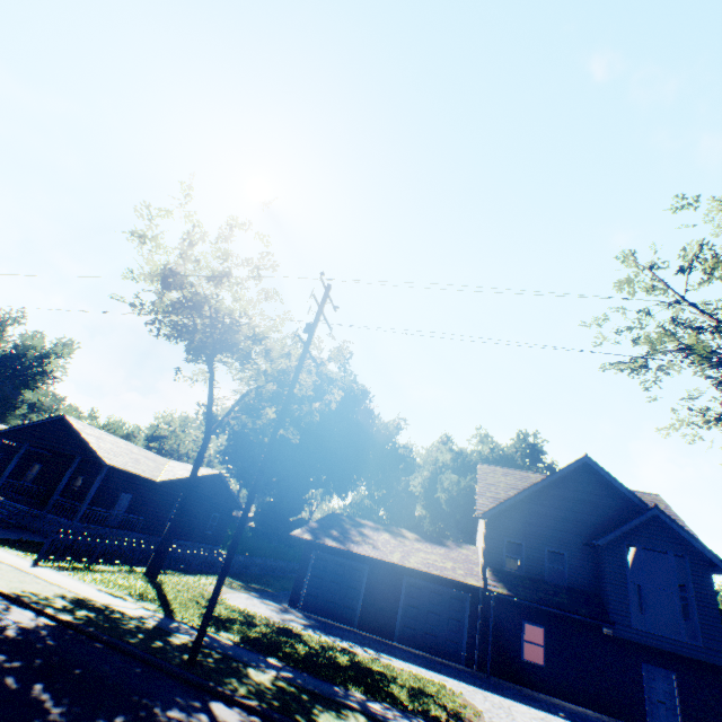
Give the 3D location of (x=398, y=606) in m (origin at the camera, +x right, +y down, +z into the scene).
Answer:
(2.00, 13.01, 19.14)

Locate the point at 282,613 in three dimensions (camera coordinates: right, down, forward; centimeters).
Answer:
(-389, 1251, 1791)

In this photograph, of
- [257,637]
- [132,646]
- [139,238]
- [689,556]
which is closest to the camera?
[132,646]

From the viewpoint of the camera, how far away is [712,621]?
15445 millimetres

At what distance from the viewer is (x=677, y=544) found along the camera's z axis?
17.0m

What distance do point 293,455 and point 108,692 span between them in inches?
1503

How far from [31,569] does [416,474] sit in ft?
202

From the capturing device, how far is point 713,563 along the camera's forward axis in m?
16.4

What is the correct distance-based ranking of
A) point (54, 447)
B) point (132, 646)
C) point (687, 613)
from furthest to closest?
point (687, 613) → point (54, 447) → point (132, 646)

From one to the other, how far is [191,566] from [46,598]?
1356 cm

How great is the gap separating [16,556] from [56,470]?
59.5 feet

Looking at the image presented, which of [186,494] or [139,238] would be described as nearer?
[186,494]

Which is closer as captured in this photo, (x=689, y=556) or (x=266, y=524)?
(x=689, y=556)

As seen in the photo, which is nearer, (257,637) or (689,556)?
(257,637)

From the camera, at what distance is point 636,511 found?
18953 mm

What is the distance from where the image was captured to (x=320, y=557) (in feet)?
69.7

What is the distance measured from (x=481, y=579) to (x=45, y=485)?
32.4m

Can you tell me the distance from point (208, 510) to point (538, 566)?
83.5ft

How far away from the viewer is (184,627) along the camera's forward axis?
11.3m

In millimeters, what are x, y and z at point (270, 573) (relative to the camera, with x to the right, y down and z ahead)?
(-8081, 18924, 32125)

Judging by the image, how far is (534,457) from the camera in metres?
60.6

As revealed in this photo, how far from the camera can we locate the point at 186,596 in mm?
15539

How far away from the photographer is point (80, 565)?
16.1 meters
